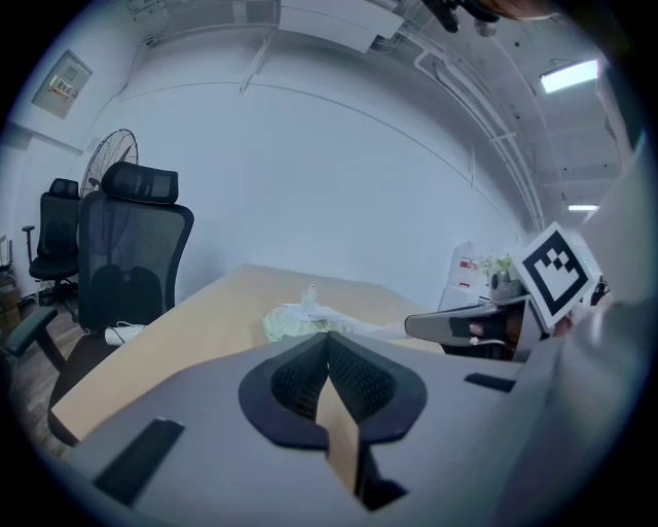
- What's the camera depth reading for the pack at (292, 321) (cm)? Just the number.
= 25.5
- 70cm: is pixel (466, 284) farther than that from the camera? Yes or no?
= Yes
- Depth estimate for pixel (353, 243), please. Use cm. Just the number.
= 107.6
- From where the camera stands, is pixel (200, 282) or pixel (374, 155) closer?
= pixel (200, 282)
